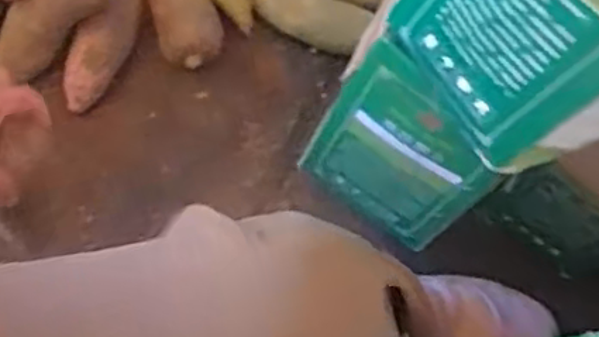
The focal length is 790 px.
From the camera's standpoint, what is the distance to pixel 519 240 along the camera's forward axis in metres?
0.858

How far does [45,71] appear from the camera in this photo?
0.897 meters

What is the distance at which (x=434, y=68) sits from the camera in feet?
1.822

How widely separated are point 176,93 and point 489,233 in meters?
0.367

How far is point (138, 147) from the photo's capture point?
881 millimetres

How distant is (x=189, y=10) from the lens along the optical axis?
0.877m

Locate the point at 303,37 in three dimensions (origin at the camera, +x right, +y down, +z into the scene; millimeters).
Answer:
(2, -154, 930)

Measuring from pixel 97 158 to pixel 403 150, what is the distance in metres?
0.364

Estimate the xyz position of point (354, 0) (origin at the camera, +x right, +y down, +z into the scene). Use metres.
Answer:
(0.060, -0.194, 0.923)

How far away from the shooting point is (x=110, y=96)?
89.0 cm

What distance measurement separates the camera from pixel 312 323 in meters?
0.388

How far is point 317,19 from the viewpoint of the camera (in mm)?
924

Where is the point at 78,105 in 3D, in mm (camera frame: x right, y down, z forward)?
(-247, -70, 852)

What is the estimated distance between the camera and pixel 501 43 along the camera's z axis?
0.495m

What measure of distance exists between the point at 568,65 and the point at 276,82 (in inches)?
19.79
